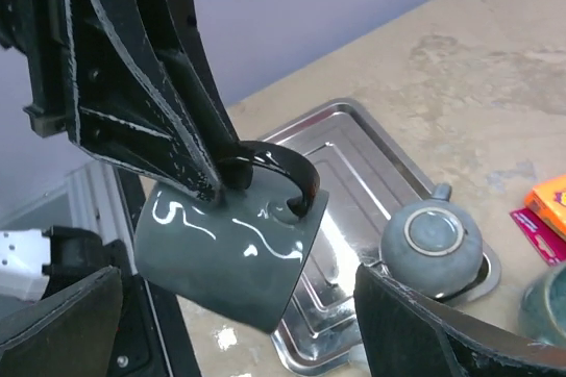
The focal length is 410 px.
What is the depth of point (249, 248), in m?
0.20
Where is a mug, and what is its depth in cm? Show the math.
Position in the image: (234, 254)
Edge pixels: (153, 189), (308, 254)
Apparent size = √((308 - 153)² + (254 - 189)²) = 168 px
Real size ≈ 8.5 cm
Distance = focal length × real size / apparent size = 410 × 8.5 / 168 = 20.7 cm
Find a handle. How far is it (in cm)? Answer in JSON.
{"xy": [247, 155], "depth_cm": 18.4}
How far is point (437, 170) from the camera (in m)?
0.52
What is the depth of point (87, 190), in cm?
69.7
